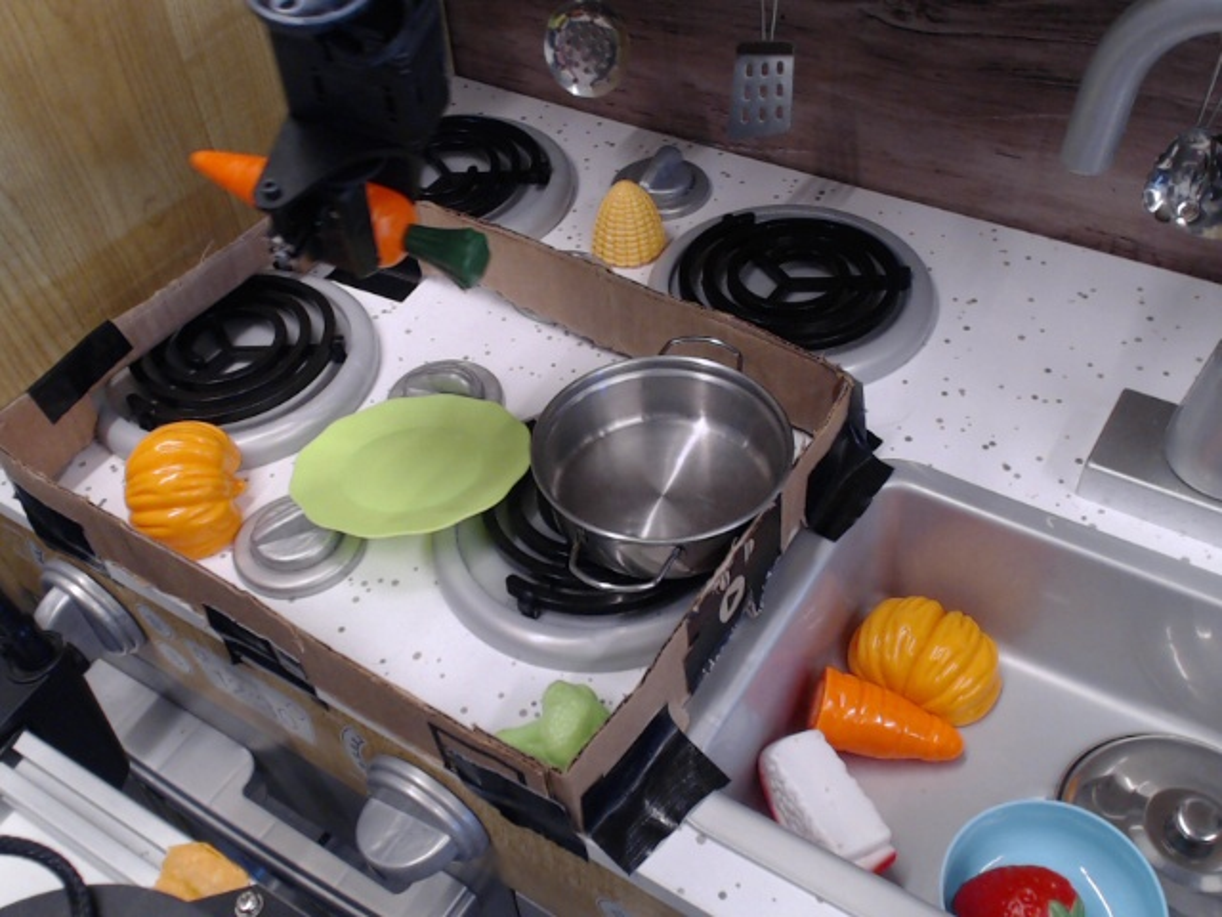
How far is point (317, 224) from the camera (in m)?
0.391
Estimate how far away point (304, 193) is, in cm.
36.7
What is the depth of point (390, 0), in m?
0.346
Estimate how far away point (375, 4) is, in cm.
34.5
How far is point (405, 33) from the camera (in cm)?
34.1
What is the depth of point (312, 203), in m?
0.386
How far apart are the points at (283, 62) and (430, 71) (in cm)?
4.5
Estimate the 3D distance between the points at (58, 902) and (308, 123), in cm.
24.0
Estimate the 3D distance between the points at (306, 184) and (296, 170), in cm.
0.7
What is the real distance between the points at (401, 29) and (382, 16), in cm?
0.8
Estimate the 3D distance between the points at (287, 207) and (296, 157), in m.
0.018
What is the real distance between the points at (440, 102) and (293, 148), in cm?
5.0
